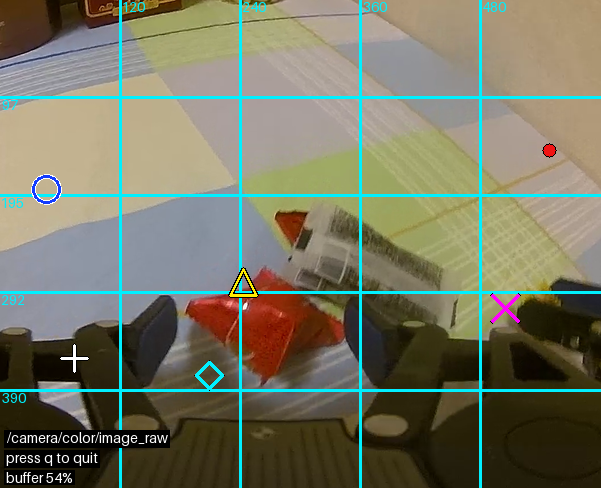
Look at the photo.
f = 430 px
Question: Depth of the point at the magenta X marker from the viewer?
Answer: 0.221 metres

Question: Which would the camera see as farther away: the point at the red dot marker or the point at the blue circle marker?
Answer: the point at the red dot marker

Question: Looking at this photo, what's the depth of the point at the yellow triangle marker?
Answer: 0.207 metres

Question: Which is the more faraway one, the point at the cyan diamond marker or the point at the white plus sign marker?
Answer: the point at the cyan diamond marker

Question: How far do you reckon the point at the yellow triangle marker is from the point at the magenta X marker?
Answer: 0.146 metres

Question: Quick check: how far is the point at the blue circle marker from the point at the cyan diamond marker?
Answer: 0.151 metres

